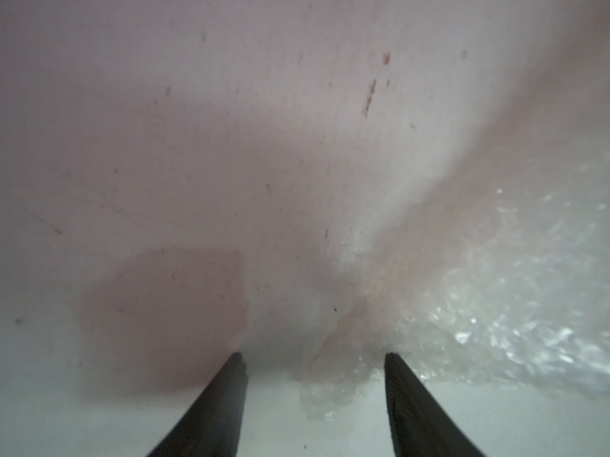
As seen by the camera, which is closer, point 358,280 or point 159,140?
point 159,140

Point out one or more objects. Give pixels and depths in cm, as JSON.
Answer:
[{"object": "desk", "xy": [65, 416], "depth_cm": 9.4}]

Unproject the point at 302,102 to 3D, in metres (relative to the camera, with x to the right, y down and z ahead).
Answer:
(-0.001, -0.034, 0.072)

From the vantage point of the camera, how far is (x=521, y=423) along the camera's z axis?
127 mm

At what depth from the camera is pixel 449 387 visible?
11.5 centimetres

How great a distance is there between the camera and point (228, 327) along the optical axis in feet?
0.303

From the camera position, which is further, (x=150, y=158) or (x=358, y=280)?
(x=358, y=280)

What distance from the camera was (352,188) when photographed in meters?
0.082

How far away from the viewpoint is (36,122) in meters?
0.067

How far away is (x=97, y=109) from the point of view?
0.068 metres

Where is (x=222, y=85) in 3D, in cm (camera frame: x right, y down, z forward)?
(-2.2, -3.6, 6.9)

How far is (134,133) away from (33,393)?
91 mm

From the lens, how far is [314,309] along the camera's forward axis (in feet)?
0.311

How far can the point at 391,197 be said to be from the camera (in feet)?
0.277

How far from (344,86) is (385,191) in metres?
0.033

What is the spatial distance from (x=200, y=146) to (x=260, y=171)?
0.70 inches

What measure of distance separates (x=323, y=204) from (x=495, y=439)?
0.149 metres
